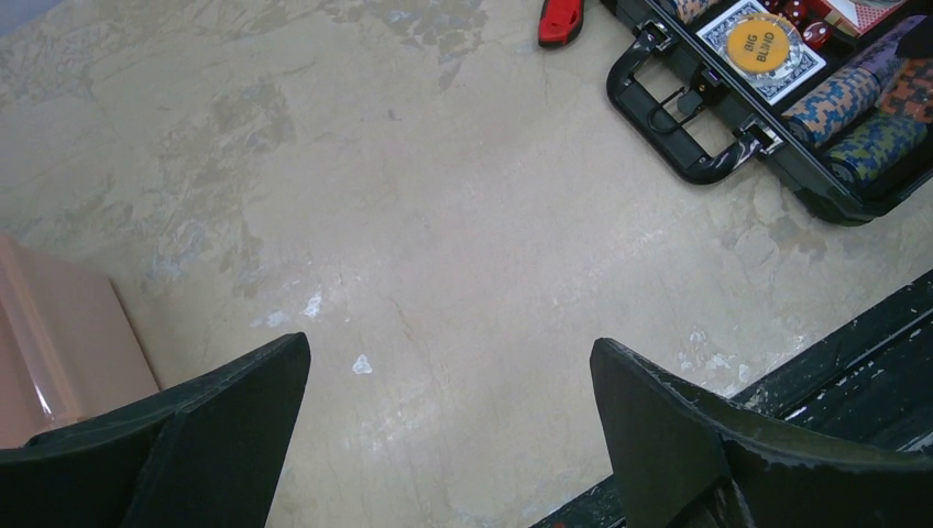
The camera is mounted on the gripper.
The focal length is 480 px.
Please say if the black case at [846, 206] is on the left or right of the tool. Answer in JSON.
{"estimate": "right"}
Which way is the purple chip roll at [876, 59] from the gripper, left or right? Answer in JSON.
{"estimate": "right"}
Robot, how far forward along the gripper's axis is the purple chip roll at [876, 59] from your fingertips in cm? Answer in JSON.
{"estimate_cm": 28.6}
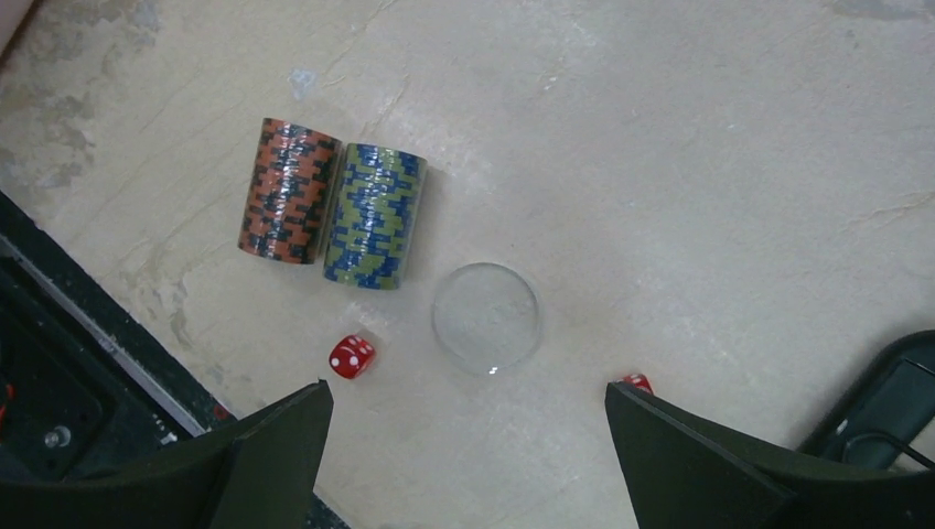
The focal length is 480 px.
Please say if the red die at [352, 355] is on the left or right of the tool. Answer in JSON.
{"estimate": "left"}
Robot, how far forward along the gripper's axis is the red die at [352, 355] from your fingertips in cm? Answer in JSON.
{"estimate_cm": 7.3}
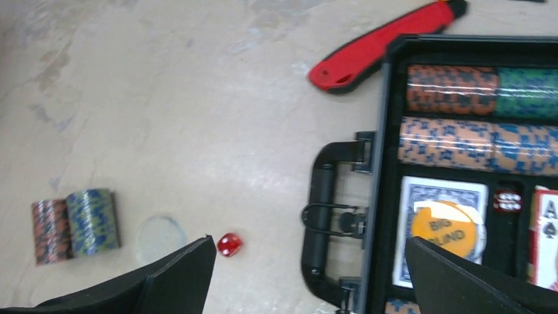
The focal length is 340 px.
Please say if the die at [507, 200] is on the left or right of the tool. Answer in JSON.
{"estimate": "right"}
Robot, how far forward along the gripper's axis is the die at [507, 200] from your fingertips in cm? Answer in JSON.
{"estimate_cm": 8.8}
